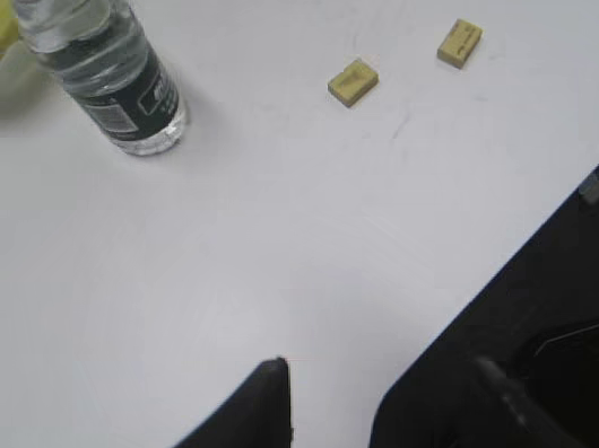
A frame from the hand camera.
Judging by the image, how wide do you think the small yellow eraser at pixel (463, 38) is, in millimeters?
22mm wide.
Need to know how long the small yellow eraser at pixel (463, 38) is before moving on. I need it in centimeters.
It comes to about 3.3cm.
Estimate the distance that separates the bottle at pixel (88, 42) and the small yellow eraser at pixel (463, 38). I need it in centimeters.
Close to 25.1cm.
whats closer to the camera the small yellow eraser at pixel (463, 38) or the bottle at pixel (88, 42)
The bottle is nearer the lens.
